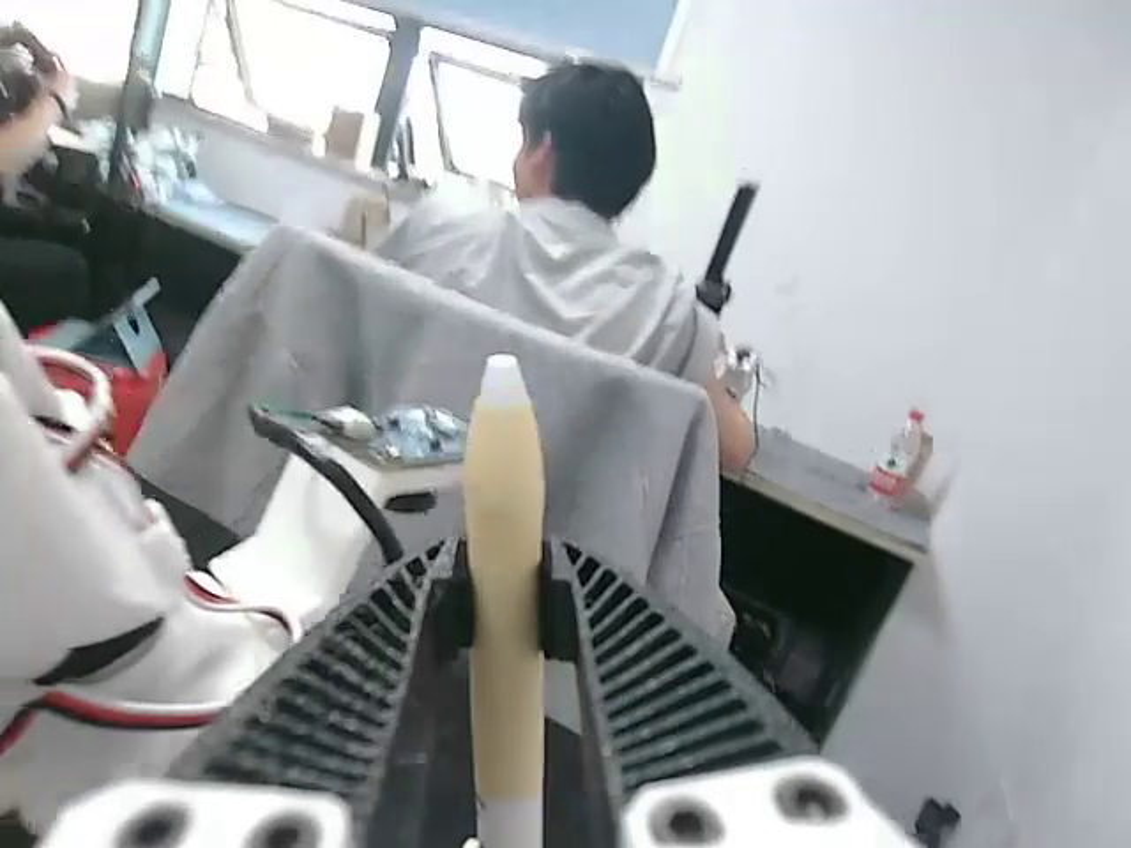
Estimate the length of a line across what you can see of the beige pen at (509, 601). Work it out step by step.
Real span ≈ 1.0 cm
Opposite edges: (474, 601), (538, 601)
Span in the image = 538 - 474 = 64 px
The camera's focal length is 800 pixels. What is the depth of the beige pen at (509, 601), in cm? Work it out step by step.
Depth = focal length · real span / span in the image = 800 · 1.0 / 64 = 12.5 cm
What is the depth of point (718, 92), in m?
1.88
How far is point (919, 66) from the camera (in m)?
1.71
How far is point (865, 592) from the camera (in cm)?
147.1
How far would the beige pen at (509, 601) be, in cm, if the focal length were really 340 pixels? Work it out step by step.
Depth = focal length · real span / span in the image = 340 · 1.0 / 64 = 5.3 cm
